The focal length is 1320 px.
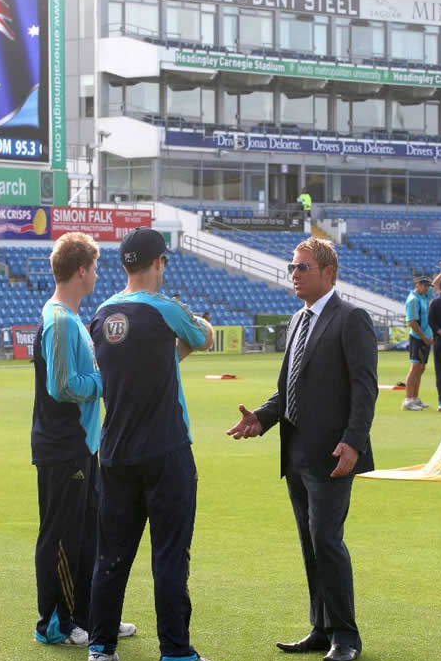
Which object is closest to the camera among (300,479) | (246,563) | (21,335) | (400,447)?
(300,479)

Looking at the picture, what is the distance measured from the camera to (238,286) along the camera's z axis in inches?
1932

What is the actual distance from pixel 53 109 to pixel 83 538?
39.4 m

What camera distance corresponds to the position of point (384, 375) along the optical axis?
3035 centimetres

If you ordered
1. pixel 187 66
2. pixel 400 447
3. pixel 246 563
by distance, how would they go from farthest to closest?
pixel 187 66 → pixel 400 447 → pixel 246 563

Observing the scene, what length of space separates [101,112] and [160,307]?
5780 cm

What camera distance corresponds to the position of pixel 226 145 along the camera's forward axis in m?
63.3

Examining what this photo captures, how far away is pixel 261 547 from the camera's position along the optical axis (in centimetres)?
963

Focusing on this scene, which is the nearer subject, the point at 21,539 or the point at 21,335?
the point at 21,539

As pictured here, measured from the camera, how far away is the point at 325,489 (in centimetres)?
655

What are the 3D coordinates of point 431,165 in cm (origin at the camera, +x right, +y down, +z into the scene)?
(1114, -871, 6981)

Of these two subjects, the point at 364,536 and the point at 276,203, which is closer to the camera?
the point at 364,536

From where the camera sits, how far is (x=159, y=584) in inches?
245

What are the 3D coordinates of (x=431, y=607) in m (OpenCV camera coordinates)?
(1.23, 1.61, 7.70)

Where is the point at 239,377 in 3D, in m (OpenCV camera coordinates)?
(0.42, 1.05, 29.40)

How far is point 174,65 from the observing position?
6202 centimetres

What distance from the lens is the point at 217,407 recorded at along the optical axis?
2167 centimetres

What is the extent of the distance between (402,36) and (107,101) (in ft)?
56.7

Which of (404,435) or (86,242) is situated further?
(404,435)

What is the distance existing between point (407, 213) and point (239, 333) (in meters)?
26.3

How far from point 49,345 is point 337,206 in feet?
201

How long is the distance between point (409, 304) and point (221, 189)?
44.6m

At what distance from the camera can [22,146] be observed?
42923 millimetres
